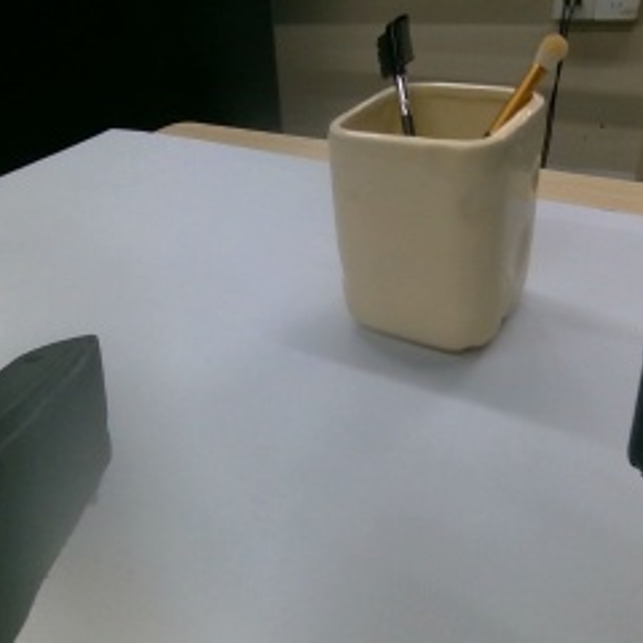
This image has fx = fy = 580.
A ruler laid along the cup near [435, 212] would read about 5.3 inches.
